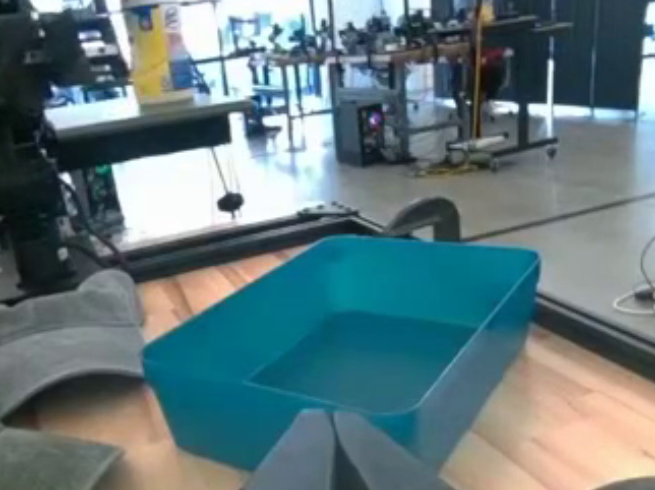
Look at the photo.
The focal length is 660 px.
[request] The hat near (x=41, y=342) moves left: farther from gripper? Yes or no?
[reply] yes
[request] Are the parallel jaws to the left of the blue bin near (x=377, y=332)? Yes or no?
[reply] yes
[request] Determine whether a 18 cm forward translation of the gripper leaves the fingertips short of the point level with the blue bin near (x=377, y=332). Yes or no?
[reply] yes
